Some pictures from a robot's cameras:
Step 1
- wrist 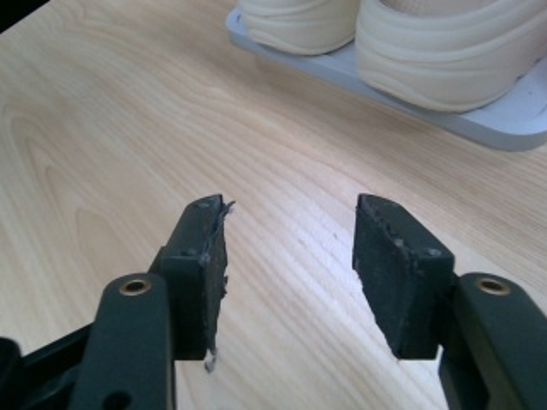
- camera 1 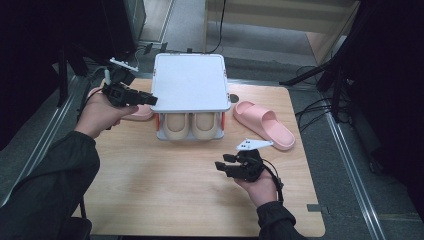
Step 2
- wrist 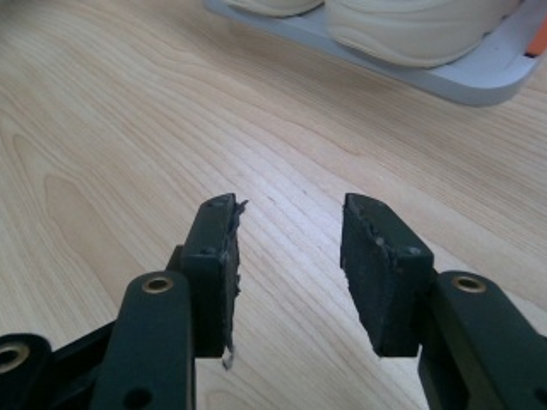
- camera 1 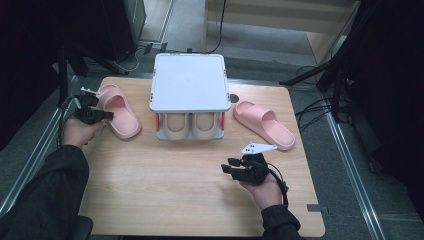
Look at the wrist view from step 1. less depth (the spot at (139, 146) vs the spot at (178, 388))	The spot at (178, 388)
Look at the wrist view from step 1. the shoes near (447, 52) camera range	6.7 in
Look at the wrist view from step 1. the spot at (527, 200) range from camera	7.0 in
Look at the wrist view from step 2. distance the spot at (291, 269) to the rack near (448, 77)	5.0 in
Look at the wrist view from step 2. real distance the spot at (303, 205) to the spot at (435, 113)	3.4 in
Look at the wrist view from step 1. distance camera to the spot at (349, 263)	7.2 in
